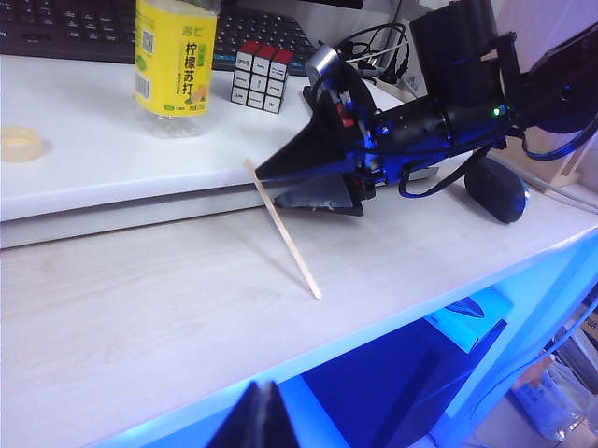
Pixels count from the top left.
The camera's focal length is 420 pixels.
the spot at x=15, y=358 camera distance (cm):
24.5
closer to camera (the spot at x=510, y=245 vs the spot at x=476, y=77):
spot at x=476, y=77
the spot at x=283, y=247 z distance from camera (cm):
39.1
